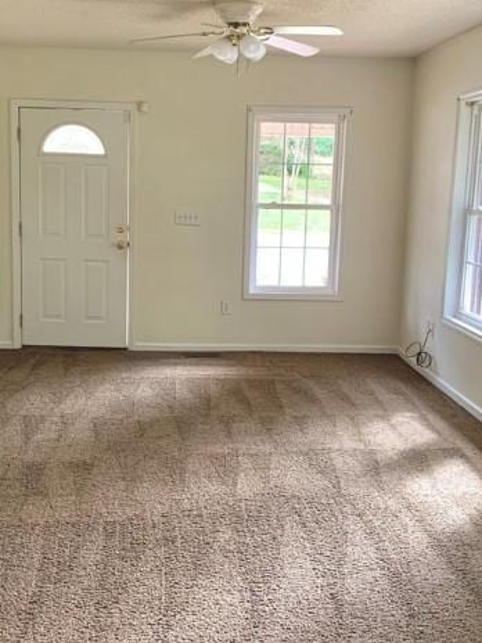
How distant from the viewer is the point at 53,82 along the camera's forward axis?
19.5 feet

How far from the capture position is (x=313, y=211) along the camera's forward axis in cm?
632

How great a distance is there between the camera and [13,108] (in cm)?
594

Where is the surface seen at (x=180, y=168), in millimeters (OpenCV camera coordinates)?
(-508, -1288, 6124)

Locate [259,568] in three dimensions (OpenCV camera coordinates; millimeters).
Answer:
(71, 953, 2838)

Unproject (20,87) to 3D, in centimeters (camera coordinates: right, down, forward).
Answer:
(-181, -191, 593)

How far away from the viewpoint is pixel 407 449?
416cm

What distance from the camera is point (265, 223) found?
6310 mm

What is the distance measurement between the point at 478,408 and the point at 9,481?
2.93 m

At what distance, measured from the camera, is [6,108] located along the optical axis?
594cm

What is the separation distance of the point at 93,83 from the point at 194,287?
6.16ft

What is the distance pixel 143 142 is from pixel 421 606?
14.7 ft

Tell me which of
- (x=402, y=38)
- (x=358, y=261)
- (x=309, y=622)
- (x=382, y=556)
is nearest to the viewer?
(x=309, y=622)

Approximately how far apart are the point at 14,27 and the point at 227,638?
4347mm

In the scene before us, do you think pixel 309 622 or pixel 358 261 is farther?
pixel 358 261

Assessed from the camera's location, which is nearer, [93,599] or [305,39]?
[93,599]

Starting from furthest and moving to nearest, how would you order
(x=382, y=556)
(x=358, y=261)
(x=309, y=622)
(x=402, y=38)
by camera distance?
(x=358, y=261)
(x=402, y=38)
(x=382, y=556)
(x=309, y=622)

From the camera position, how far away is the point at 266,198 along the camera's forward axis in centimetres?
626

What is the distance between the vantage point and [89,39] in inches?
214

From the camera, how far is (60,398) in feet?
16.0

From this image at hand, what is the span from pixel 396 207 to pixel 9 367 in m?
3.47

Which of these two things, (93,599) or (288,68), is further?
(288,68)

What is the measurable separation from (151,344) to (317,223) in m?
1.78
